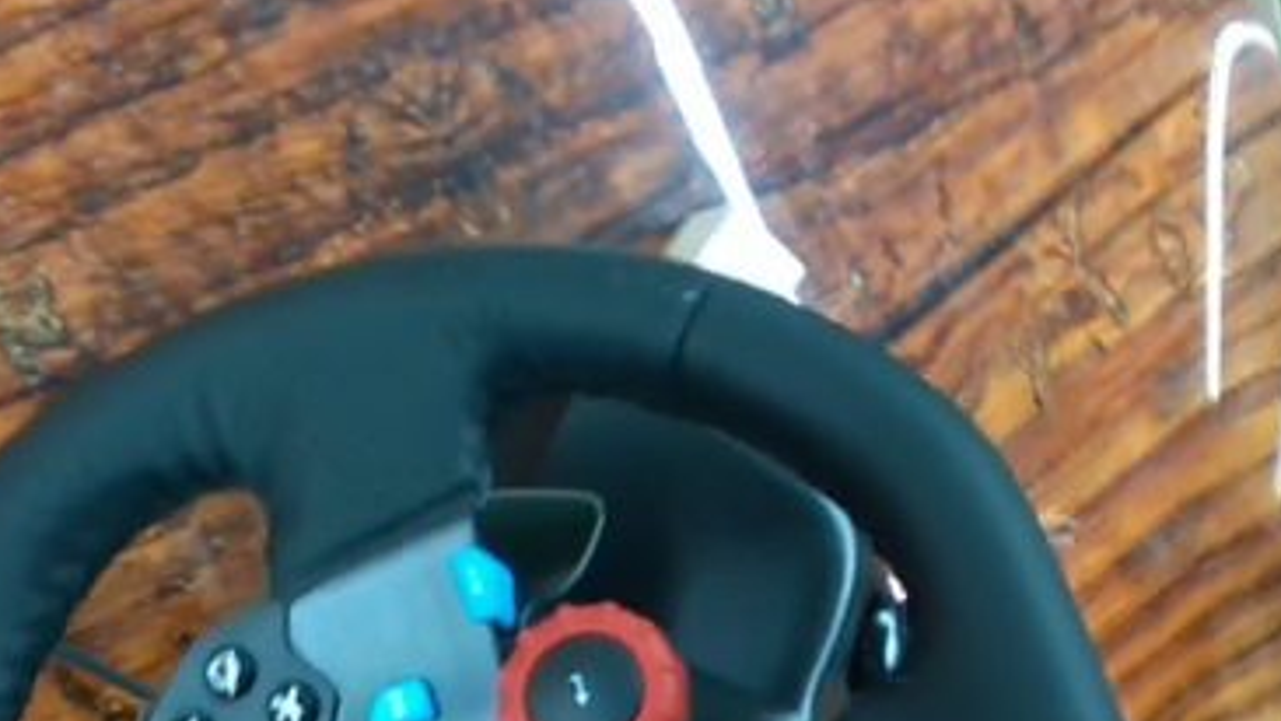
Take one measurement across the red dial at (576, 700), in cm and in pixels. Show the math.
Actual size ≈ 3.5 cm
Edges: (498, 700), (687, 700)
Size in the image = 687 − 498 = 189 px
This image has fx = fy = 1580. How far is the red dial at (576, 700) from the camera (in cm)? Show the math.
Distance from the camera = focal length × actual size ÷ size in the image = 1580 × 3.5 ÷ 189 = 29.3 cm
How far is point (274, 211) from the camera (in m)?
0.429
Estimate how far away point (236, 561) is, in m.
0.427
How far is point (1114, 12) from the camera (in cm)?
59.4
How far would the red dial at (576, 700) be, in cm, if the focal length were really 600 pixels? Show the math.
Distance from the camera = focal length × actual size ÷ size in the image = 600 × 3.5 ÷ 189 = 11.1 cm
